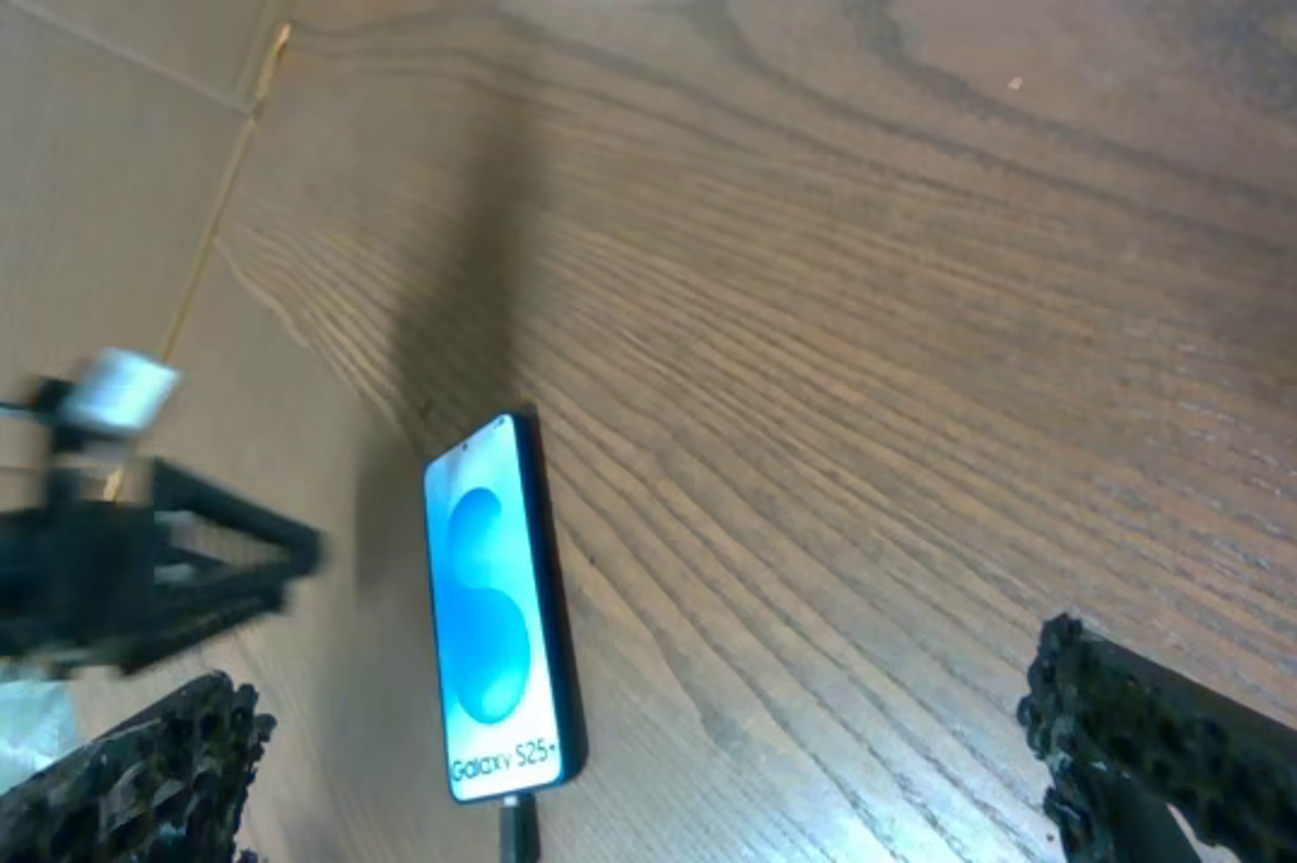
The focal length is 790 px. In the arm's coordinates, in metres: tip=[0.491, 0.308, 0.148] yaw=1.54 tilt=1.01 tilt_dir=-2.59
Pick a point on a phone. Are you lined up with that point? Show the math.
Phone: at (512, 721)
Going straight down, the gripper lands at: (1001, 719)
Offset right in the image ≈ -0.182 m
Offset up in the image ≈ -0.001 m
Image right, in the arm's axes = (cos(yaw), sin(yaw)) = (cos(1.54), sin(1.54)) = (0.031, 1.000)
Image up, in the arm's axes = (-sin(yaw), cos(yaw)) = (-1.000, 0.031)
Move = offset right × image right + offset up × image up = -0.182 × (0.031, 1.000) + (-0.001) × (-1.000, 0.031) = (-0.005, -0.182) m
Target = tip + move = (0.491, 0.308) + (-0.005, -0.182) = (0.486, 0.126) m
Distance to move = √((-0.005)² + (-0.182)²) = 0.182 m
Lined up (within 0.02 m)? 0.182 ≥ 0.02, so no
